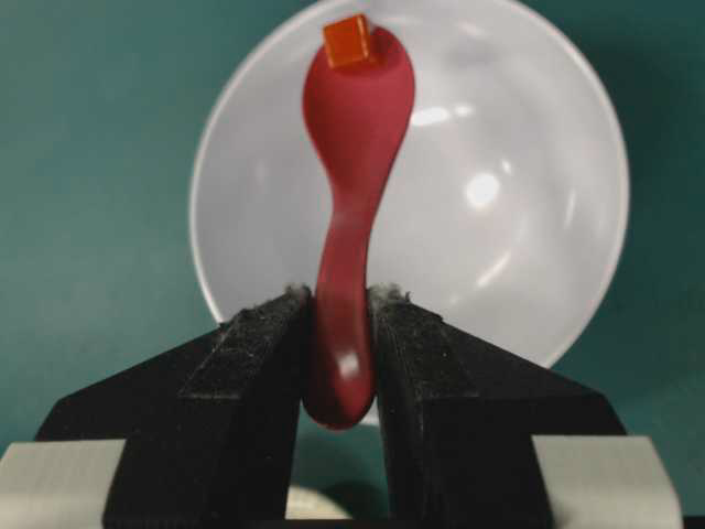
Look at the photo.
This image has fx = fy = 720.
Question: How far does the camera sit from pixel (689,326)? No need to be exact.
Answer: 11 inches

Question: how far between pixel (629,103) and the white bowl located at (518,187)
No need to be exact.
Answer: 2 inches

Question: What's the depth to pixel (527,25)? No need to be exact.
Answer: 9 inches

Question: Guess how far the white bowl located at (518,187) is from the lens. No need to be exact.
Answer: 11 inches

